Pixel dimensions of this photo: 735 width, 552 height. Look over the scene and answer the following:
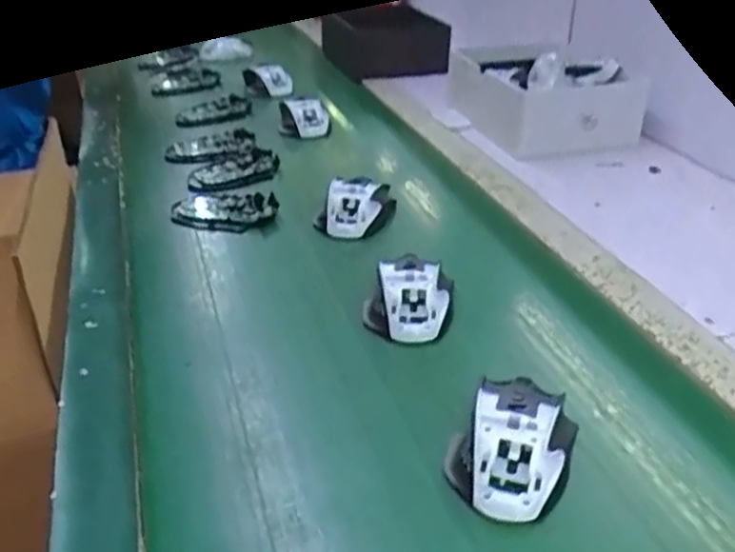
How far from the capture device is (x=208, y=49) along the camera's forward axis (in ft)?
4.794

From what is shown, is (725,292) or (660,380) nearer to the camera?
(660,380)

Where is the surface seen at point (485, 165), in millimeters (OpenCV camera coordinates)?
(150, -141, 872)

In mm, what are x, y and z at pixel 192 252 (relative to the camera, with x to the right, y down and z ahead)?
(-175, -23, 686)

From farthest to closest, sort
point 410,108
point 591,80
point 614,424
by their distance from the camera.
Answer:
point 410,108
point 591,80
point 614,424

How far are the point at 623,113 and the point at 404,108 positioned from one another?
34.4 centimetres

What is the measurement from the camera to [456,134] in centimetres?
96.2

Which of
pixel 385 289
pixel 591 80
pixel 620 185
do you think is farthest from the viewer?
pixel 591 80

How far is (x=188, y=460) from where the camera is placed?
45.1cm

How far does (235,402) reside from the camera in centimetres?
48.9

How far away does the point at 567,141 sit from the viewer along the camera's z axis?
0.894m

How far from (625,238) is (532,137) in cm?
22.7

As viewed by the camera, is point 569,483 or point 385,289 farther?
point 385,289

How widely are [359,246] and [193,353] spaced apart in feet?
0.722

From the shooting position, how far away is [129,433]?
0.477 m

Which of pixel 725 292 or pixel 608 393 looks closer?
pixel 608 393

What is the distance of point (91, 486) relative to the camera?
43.2cm

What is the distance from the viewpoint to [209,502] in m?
0.420

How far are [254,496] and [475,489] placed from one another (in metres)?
0.135

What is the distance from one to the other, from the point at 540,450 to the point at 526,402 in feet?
0.133

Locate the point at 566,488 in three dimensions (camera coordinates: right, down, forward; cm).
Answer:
(12.4, 13.3, 42.6)

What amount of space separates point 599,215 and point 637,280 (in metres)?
0.131

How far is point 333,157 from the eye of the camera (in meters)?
1.009
